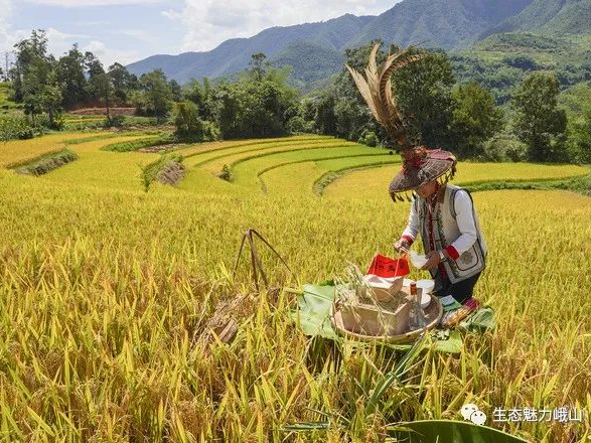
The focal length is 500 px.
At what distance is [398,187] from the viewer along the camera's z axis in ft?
7.06

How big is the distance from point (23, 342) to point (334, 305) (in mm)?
917

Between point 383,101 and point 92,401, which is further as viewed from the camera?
point 383,101

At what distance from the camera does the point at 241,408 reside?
1.20 m

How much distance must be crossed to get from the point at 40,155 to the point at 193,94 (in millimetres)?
32802

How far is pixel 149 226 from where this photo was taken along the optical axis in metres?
5.69

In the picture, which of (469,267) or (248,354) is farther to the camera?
(469,267)

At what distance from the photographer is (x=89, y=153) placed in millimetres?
22646

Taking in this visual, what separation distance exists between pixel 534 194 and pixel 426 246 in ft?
55.7

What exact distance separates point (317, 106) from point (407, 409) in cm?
4094

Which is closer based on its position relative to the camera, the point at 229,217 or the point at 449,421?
the point at 449,421

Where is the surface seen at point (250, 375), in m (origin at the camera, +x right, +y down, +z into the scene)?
(-0.13, 0.43, 1.38)

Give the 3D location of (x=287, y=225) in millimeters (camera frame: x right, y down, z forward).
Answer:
(-95, 42, 5898)

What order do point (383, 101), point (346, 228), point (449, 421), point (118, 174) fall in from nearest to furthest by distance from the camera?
point (449, 421) → point (383, 101) → point (346, 228) → point (118, 174)

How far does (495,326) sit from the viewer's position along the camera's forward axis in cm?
147

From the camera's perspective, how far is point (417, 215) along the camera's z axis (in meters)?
2.57

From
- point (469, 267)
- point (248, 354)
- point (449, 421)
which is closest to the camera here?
point (449, 421)

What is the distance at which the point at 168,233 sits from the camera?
5168 mm

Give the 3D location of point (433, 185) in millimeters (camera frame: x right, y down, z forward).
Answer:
(644, -167, 2332)

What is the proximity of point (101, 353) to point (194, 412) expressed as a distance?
17.0 inches

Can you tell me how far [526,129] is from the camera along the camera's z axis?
2977 centimetres

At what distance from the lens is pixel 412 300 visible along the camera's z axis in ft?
4.58

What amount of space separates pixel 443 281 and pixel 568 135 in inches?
1204
